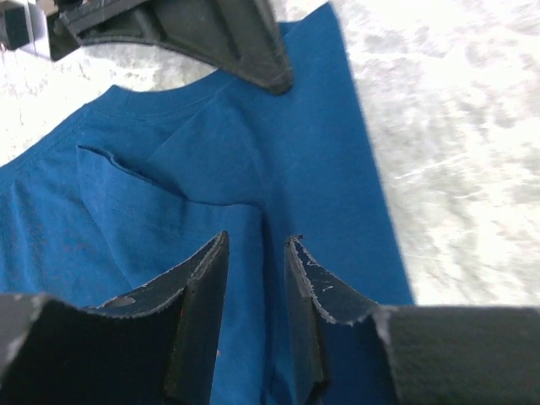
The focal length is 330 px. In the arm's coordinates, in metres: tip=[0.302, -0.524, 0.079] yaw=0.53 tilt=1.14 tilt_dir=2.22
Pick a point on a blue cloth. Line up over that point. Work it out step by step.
Blue cloth: pixel (143, 175)
Going straight down, the gripper lands at: (281, 254)
Error right in the picture ≈ -0.100 m
Error up in the picture ≈ 0.057 m
Picture right, in the arm's axes = (cos(yaw), sin(yaw)) = (cos(0.53), sin(0.53)) = (0.863, 0.506)
Picture up, in the arm's axes = (-sin(yaw), cos(yaw)) = (-0.506, 0.863)
Move = error right * picture right + error up * picture up = -0.100 * (0.863, 0.506) + 0.057 * (-0.506, 0.863) = (-0.115, -0.001) m
New position = tip + move = (0.302, -0.524) + (-0.115, -0.001) = (0.187, -0.525) m
Distance to move = sqrt((-0.115)^2 + (-0.001)^2) = 0.115 m
Lined up before moving (within 0.02 m)? 0.115 >= 0.02, so no
